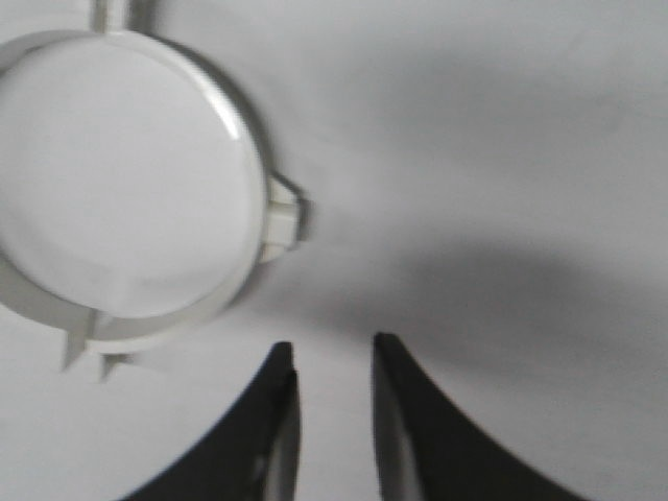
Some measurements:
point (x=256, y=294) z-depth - 8.2 inches.
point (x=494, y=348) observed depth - 8.4 inches.
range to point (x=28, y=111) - 7.4 inches.
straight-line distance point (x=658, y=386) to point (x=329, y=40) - 7.6 inches.
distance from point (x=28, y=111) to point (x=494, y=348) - 7.9 inches.
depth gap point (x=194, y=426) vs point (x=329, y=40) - 1.8 inches.
